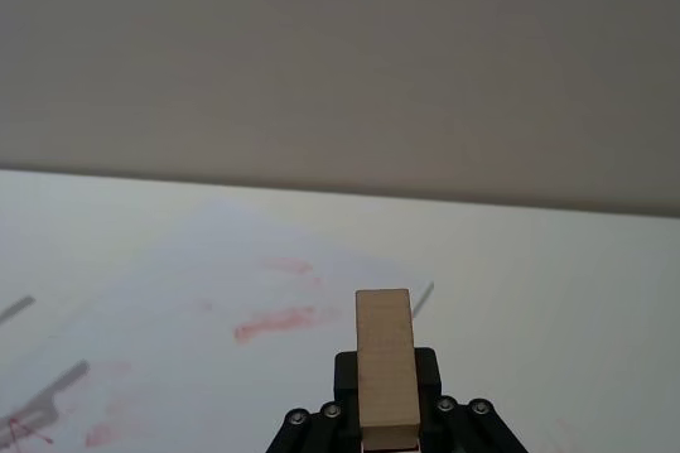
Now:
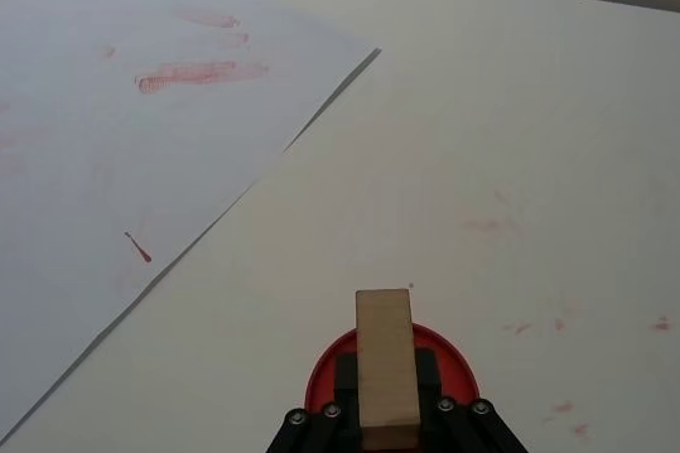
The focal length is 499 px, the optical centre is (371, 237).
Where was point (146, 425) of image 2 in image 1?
out of view
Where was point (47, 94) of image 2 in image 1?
[160, 351]
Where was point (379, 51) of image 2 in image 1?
[433, 284]
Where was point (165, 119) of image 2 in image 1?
[261, 367]
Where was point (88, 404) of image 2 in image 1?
out of view
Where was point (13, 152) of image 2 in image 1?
[136, 410]
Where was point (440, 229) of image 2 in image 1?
out of view
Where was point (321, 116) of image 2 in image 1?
hidden
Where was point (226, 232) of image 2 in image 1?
out of view
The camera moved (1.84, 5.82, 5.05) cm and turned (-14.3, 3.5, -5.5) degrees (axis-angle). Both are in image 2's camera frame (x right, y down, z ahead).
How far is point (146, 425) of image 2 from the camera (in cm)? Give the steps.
Same point in image 1: out of view, so can't triangulate
Estimated depth ≈ 18.7 cm
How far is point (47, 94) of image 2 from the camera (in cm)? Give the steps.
Same point in image 1: (160, 351)
Lens distortion: small
Corrected for the turn = (160, 351) rotated by (14.3, -3.5, 5.5) degrees = (124, 204)
Shift in y = 204 − 94 = 110 px
Pixels from centre = 204 − 237 = -33 px
Depth = (focal length × move down − pixels from centre × move ahead) / shift = (499 × 5.82 − (-33) × 5.05) / 110 = (2904.18 − (-166.65)) / 110 = 3070.83 / 110 = 27.9 cm
